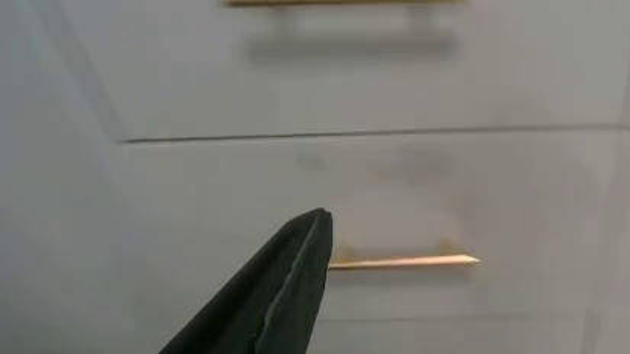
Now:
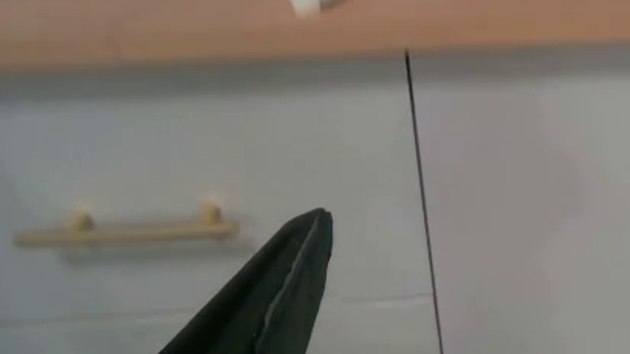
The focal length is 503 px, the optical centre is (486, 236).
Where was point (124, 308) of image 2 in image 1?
[301, 114]
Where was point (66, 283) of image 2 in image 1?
[252, 70]
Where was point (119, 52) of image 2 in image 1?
out of view
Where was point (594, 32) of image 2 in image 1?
out of view
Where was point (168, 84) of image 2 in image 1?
out of view
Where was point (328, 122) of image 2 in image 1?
out of view
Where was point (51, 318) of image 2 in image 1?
[221, 123]
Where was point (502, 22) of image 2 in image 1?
out of view
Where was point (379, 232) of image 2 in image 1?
[606, 13]
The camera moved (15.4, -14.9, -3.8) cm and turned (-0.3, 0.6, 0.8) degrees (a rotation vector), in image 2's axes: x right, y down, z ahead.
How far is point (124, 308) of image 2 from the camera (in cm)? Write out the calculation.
Same point in image 1: (301, 114)
Lens distortion: small
Corrected for the turn = (301, 114) rotated by (0.3, -0.6, -0.8) degrees = (293, 113)
Parallax in y = 113 - 308 = -195 px
Pixels from centre = 113 - 236 = -123 px
Depth = (focal length * move down - pixels from centre * move ahead) / parallax = (503 * (-14.9) - (-123) * (-3.8)) / (-195) = (-7494.7 - 467.4) / (-195) = -7962.1 / (-195) = 40.8 cm
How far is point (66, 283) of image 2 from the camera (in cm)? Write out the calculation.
Same point in image 1: (252, 70)
Lens distortion: small
Corrected for the turn = (252, 70) rotated by (0.3, -0.6, -0.8) degrees = (243, 70)
Parallax in y = 70 - 283 = -213 px
Pixels from centre = 70 - 236 = -166 px
Depth = (focal length * move down - pixels from centre * move ahead) / parallax = (503 * (-14.9) - (-166) * (-3.8)) / (-213) = (-7494.7 - 630.8) / (-213) = -8125.5 / (-213) = 38.1 cm
